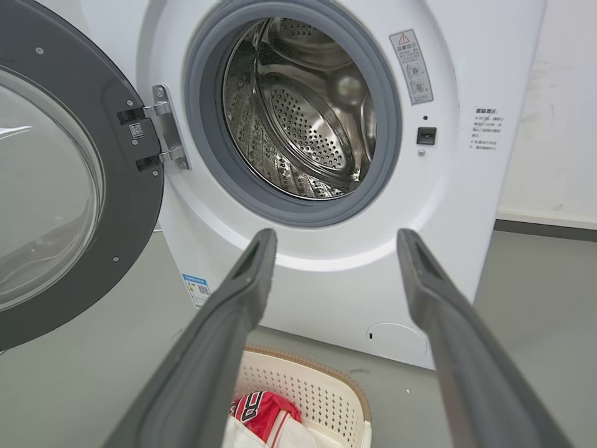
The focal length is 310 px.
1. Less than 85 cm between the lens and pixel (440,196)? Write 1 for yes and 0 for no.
1
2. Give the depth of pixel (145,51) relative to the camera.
47.7 cm
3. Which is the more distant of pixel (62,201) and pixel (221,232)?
pixel (221,232)
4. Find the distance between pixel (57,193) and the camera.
44.3 cm
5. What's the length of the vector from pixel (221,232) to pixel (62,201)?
24.2 cm
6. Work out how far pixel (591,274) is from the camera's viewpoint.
74.7 cm
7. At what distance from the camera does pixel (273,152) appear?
85.0 cm
